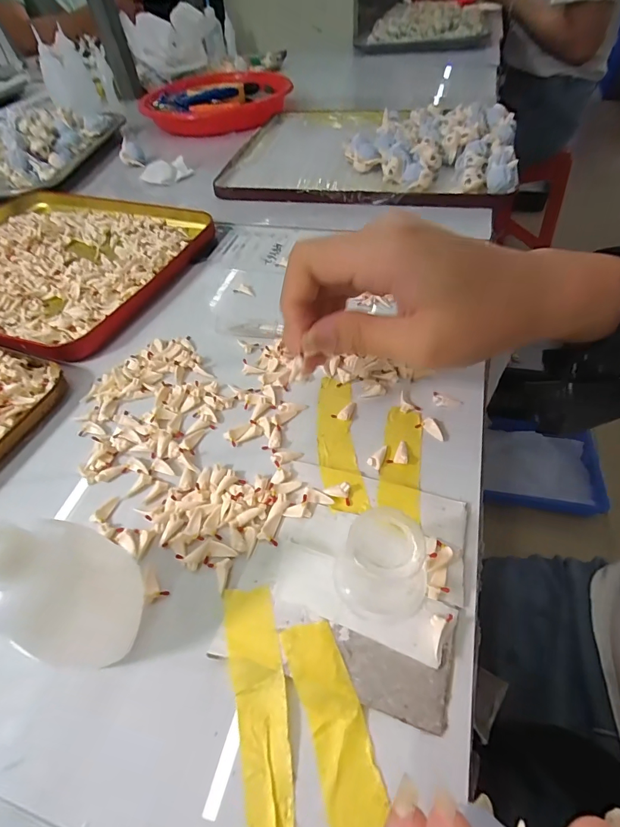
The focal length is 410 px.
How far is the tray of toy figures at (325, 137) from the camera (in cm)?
46.3
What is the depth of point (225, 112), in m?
0.610
